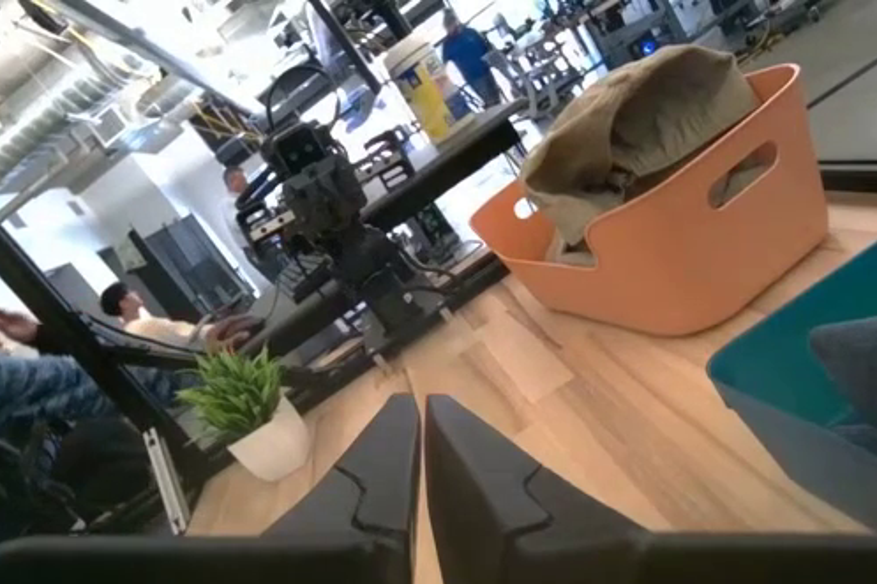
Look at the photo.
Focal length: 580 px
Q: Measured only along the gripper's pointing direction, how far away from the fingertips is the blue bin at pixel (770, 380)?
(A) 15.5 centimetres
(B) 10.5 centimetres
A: A
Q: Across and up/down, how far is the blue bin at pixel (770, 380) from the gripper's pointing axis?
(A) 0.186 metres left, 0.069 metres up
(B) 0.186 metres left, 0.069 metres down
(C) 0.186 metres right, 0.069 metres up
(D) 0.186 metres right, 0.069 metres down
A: D
